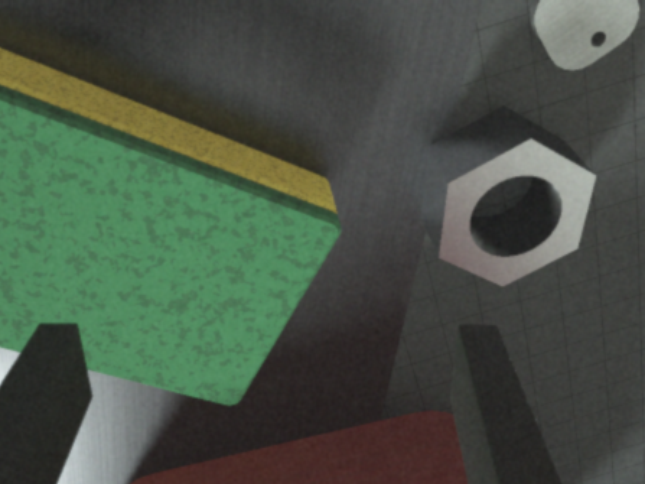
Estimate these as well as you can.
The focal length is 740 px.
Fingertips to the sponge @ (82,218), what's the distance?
Approximately 62 mm.
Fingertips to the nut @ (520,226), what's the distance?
Approximately 98 mm.
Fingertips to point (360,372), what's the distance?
Approximately 108 mm.
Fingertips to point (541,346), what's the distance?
Approximately 138 mm.
